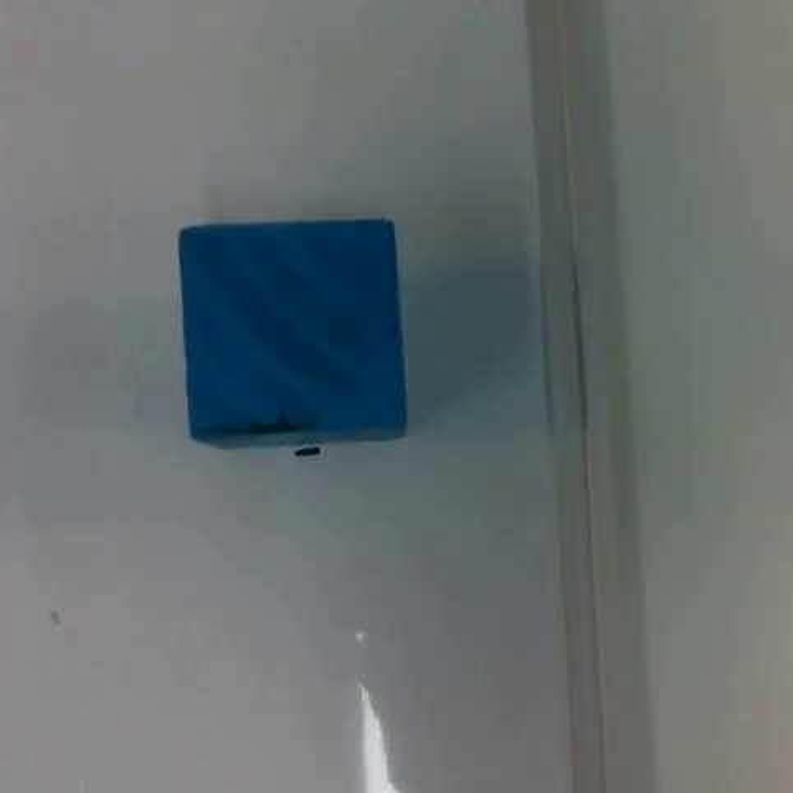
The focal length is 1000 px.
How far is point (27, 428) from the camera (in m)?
0.272
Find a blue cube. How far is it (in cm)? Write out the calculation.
Position in the image: (294, 331)
Endpoints: (184, 339), (402, 327)
Span in the image = √((402 - 184)² + (339 - 327)²) = 218 px
True span ≈ 4.9 cm
Depth = focal length · true span / span in the image = 1000 · 4.9 / 218 = 22.5 cm
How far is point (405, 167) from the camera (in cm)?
29.0
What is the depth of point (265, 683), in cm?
27.2
